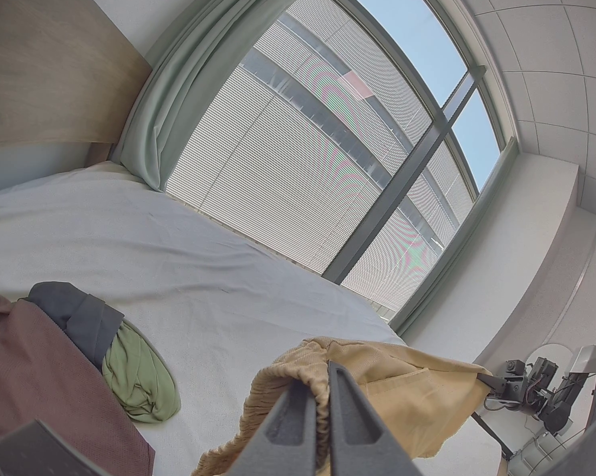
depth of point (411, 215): 5.2 feet.
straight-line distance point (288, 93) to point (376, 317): 5.0 feet.
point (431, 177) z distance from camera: 5.0 feet.
